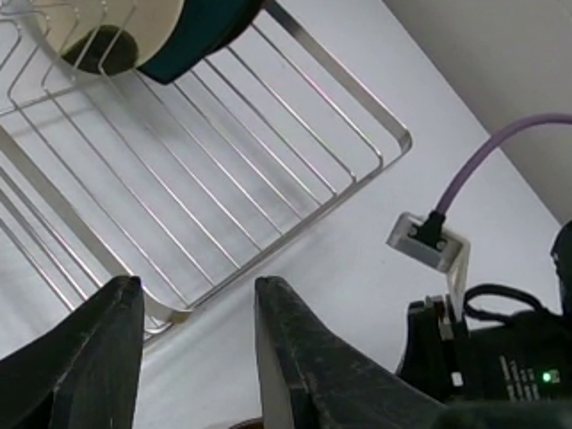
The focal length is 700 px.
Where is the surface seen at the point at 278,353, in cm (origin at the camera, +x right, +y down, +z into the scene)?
(-0.1, 2.0, 10.0)

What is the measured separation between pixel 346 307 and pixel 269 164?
151 millimetres

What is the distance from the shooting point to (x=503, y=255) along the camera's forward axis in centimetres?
75.5

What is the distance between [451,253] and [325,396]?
373 millimetres

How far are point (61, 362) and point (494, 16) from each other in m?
0.918

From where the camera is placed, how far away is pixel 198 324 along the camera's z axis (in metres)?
0.498

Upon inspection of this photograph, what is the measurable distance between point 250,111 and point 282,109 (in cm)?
4.1

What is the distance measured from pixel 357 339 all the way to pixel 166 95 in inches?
10.71

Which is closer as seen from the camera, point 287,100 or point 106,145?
point 106,145

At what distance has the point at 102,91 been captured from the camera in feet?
1.918

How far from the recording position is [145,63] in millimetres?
552

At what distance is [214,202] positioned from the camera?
577mm

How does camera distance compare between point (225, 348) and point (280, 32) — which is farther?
point (280, 32)

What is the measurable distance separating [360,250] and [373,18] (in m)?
0.420

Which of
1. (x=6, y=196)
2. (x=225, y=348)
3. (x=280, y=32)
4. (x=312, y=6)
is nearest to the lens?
(x=6, y=196)

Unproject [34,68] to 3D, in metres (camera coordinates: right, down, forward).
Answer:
(-0.208, -0.121, 0.558)

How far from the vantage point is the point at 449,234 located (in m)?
0.444

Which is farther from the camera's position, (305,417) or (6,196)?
(6,196)

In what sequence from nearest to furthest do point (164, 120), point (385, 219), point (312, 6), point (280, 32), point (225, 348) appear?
point (225, 348) < point (164, 120) < point (385, 219) < point (280, 32) < point (312, 6)

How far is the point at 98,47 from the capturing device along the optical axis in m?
0.556

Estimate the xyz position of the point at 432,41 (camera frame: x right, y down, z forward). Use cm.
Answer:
(20.1, -24.0, 98.8)

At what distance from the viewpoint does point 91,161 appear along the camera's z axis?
1.749 feet

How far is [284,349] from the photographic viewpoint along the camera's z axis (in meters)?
0.101
